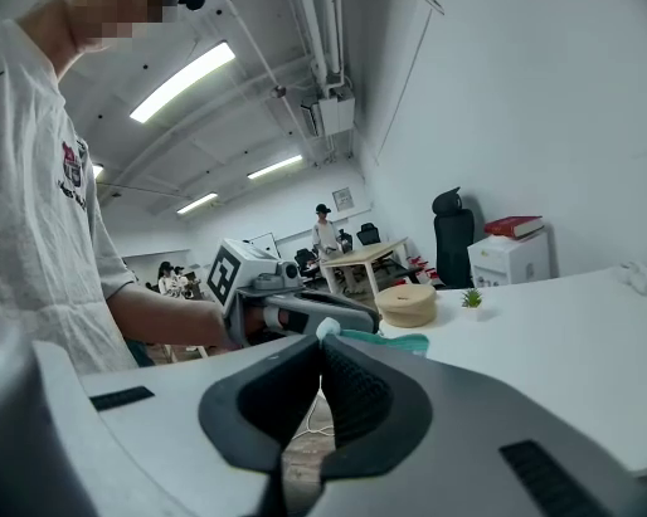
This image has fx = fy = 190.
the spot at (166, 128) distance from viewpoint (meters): 2.16
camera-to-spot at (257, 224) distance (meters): 5.52
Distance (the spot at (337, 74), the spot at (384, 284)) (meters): 3.28
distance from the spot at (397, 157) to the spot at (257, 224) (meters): 4.49
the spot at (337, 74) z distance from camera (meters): 1.63
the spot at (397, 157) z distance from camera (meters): 2.20
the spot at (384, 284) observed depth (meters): 3.35
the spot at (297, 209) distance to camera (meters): 5.39
